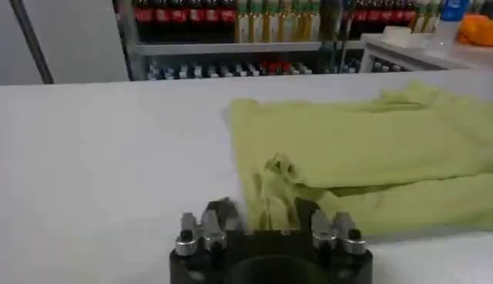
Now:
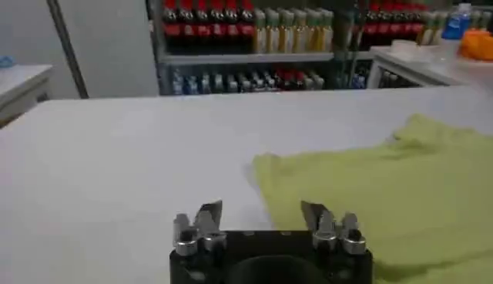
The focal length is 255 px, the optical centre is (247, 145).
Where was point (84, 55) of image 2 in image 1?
[50, 46]
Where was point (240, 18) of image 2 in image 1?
[220, 3]
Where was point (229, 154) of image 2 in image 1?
[185, 150]
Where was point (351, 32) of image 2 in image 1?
[340, 20]
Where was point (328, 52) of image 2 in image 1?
[316, 42]
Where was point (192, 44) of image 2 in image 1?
[166, 31]
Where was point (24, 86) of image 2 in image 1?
out of view
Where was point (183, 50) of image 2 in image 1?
[157, 38]
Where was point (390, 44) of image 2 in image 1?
[382, 31]
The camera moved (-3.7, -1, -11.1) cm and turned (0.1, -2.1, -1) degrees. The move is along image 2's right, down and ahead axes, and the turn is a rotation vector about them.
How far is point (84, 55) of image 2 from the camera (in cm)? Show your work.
Match in image 1: (50, 46)
Lens distortion: small
With the camera's turn undone = (50, 46) rotated by (-0.1, 2.1, 1) degrees = (66, 46)
Parallax in x = 66 - 84 = -18 px
Pixels from centre = 66 - 247 = -181 px
Depth = (focal length * move right - pixels from centre * move ahead) / parallax = (255 * (-3.7) - (-181) * (-11.1)) / (-18) = (-943.5 - 2009.1) / (-18) = -2952.6 / (-18) = 164.0 cm
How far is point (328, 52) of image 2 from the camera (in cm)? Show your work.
Match in image 1: (316, 42)
Lens distortion: small
With the camera's turn undone = (316, 42) rotated by (-0.1, 2.1, 1) degrees = (328, 43)
Parallax in y = 43 - 52 = -9 px, too small to triangulate
Depth ~ 137.0 cm
